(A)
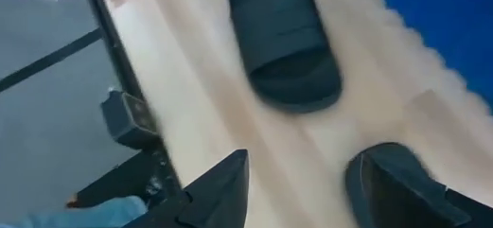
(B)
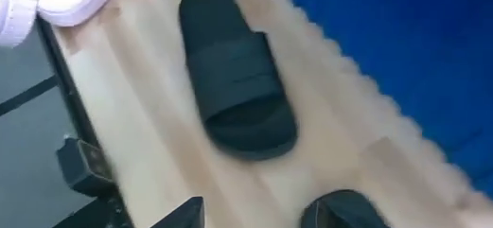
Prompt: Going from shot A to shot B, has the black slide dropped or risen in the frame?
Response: Dropped

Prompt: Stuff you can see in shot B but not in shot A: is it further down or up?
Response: Up

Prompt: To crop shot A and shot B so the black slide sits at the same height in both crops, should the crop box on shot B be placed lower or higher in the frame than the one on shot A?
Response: Lower

